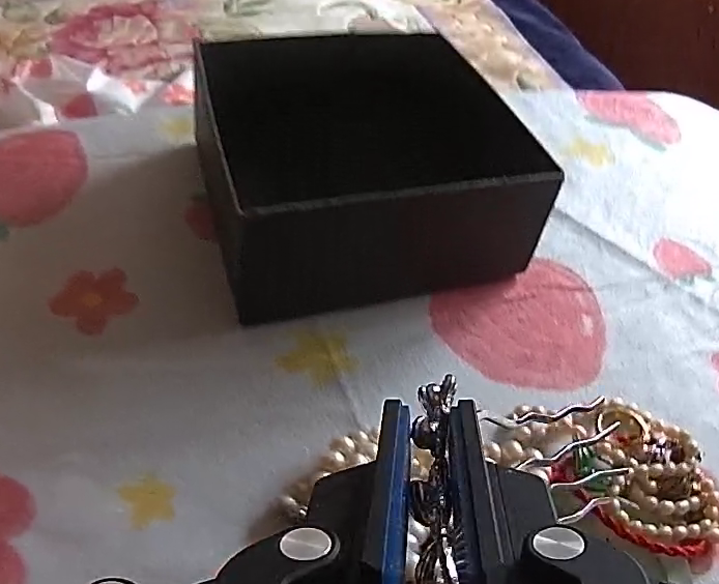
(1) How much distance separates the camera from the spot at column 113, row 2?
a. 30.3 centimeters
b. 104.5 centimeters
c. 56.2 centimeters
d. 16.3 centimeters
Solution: b
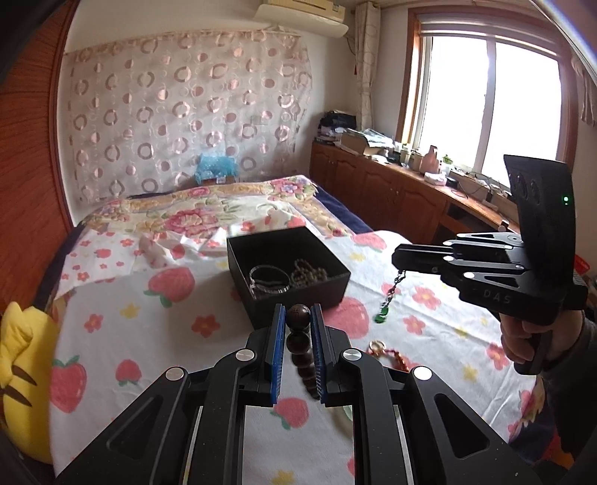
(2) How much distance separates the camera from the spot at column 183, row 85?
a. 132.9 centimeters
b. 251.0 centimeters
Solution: a
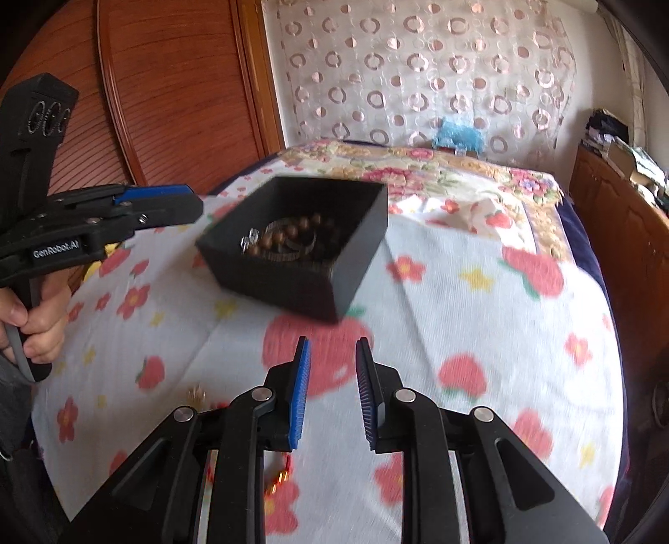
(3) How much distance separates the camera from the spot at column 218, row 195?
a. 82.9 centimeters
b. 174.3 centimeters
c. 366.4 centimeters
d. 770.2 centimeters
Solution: a
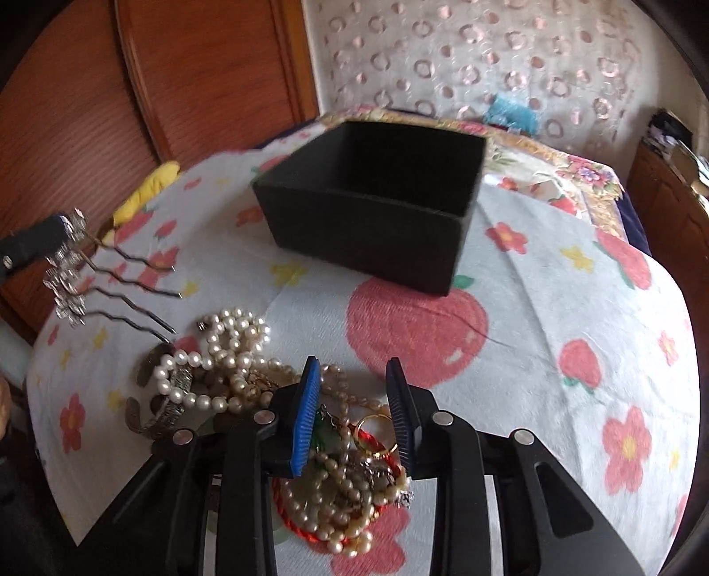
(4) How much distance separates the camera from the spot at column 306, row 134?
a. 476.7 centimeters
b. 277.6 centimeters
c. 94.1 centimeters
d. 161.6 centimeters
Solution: c
